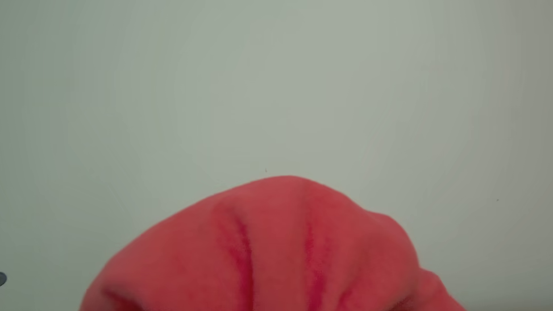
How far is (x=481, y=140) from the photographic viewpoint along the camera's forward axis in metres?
0.598

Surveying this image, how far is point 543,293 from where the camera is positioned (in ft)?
1.965

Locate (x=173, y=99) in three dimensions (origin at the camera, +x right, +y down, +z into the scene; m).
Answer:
(-0.234, -0.125, 0.643)

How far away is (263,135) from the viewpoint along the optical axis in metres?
0.635

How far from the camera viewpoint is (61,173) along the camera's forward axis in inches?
26.24

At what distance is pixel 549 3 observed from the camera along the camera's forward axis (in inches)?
22.64

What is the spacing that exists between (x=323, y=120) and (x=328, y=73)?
0.325 feet

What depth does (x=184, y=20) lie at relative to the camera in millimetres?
631

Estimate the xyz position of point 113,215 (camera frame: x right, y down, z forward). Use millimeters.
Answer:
(-398, 146, 663)

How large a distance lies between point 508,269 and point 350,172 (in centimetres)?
45.7

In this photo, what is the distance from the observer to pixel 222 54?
2.071 ft

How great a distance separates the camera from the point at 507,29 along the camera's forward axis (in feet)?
1.917

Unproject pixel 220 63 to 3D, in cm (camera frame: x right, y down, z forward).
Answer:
(-12.5, -19.8, 63.3)

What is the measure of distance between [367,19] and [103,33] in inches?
22.70

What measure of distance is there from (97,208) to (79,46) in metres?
0.375

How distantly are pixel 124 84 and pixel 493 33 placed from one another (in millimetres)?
811

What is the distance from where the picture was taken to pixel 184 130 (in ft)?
2.117

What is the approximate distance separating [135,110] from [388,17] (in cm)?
59.0
